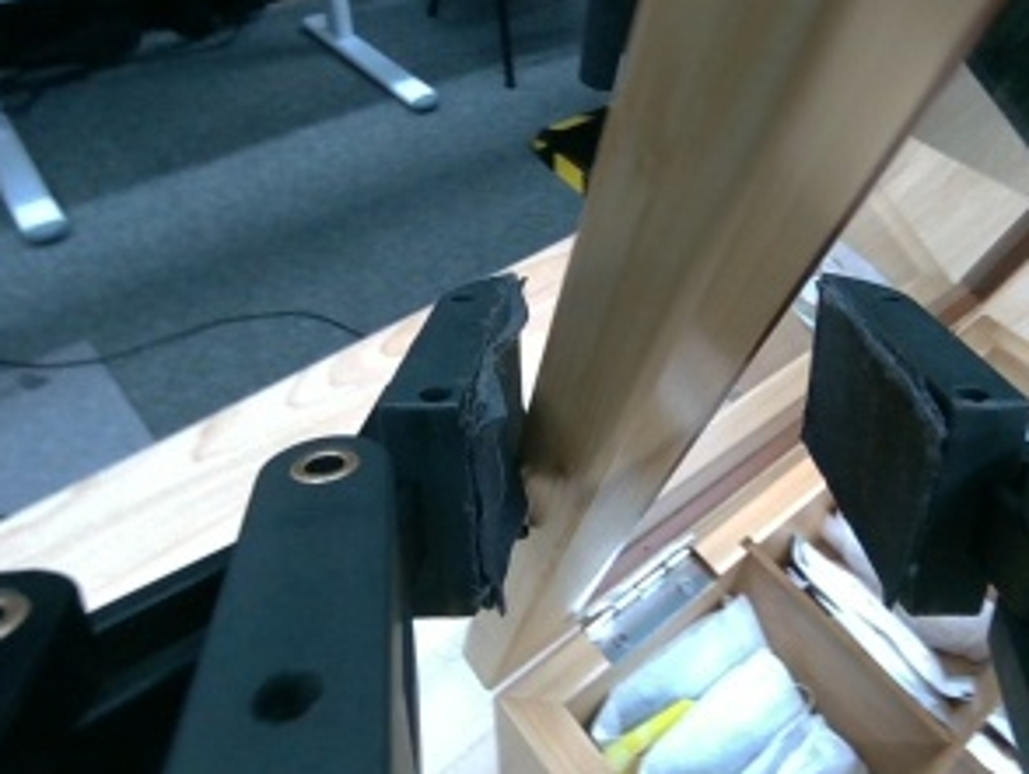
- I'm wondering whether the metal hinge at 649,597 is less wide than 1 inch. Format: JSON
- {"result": true}
